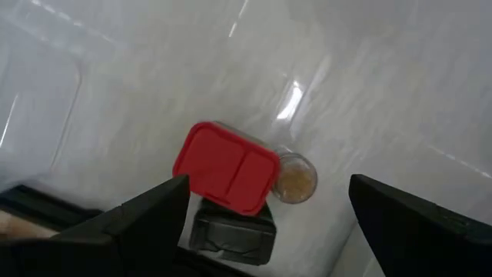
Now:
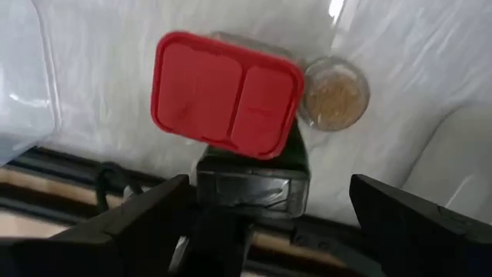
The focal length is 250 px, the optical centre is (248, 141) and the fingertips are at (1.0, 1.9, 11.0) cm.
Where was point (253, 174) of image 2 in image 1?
[236, 226]
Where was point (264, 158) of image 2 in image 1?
[246, 214]
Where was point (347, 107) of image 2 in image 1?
[303, 187]
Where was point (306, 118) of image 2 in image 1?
[275, 191]
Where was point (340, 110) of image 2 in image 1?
[298, 189]
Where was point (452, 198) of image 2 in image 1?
[363, 275]
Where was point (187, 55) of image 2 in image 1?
[213, 137]
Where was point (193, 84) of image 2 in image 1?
[211, 156]
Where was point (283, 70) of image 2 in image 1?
[269, 158]
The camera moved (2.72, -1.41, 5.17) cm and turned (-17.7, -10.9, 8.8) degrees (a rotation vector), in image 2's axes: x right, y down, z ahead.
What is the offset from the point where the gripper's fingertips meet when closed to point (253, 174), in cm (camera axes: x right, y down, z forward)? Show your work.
In image 1: (236, 226)
Lens distortion: small
With the camera's turn undone = (236, 226) rotated by (17.7, 10.9, -8.8) degrees = (290, 143)
Disparity in x = 290 - 253 = 37 px
Pixels from centre = 290 - 248 = 42 px
Depth = (focal length * move right - pixels from centre * move ahead) / disparity = (250 * 2.72 - 42 * 5.17) / 37 = (680 - 217.14) / 37 = 462.86 / 37 = 12.5 cm
Right of the camera = (x - centre x) * depth / focal length = (253 - 248) * 12.5 / 250 = 0.2 cm
Down from the camera = (y - centre y) * depth / focal length = (174 - 141) * 12.5 / 250 = 1.6 cm
From the fingertips = (right, down, depth) - fingertips = (0.2, 1.6, 12.5) - (1.0, 1.9, 11.0) = (-0.8, -0.3, 1.5) cm
Between the fingers? no
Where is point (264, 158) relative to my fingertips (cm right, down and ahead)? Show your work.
In image 1: (246, 214)
Lens distortion: small
With the camera's turn undone = (246, 214) rotated by (17.7, 10.9, -8.8) degrees = (299, 131)
Disparity in x = 299 - 264 = 35 px
Pixels from centre = 299 - 248 = 51 px
Depth = (focal length * move right - pixels from centre * move ahead) / disparity = (250 * 2.72 - 51 * 5.17) / 35 = (680 - 263.67) / 35 = 416.33 / 35 = 11.9 cm
Right of the camera = (x - centre x) * depth / focal length = (264 - 248) * 11.9 / 250 = 0.8 cm
Down from the camera = (y - centre y) * depth / focal length = (158 - 141) * 11.9 / 250 = 0.8 cm
From the fingertips = (right, down, depth) - fingertips = (0.8, 0.8, 11.9) - (1.0, 1.9, 11.0) = (-0.2, -1.1, 0.9) cm
Between the fingers? maybe
